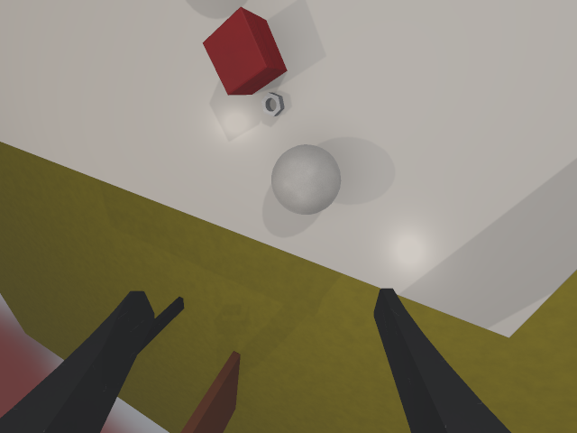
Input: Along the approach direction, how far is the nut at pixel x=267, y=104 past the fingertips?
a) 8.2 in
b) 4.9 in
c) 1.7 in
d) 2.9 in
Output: a
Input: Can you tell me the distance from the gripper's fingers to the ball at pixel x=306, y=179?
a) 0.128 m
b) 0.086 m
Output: a
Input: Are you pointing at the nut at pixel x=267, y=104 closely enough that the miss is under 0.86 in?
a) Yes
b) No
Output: b
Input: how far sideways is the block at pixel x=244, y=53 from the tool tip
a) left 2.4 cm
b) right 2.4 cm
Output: a
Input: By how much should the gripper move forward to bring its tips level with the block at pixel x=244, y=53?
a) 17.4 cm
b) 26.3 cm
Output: a
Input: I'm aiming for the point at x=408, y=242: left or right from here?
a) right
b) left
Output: a
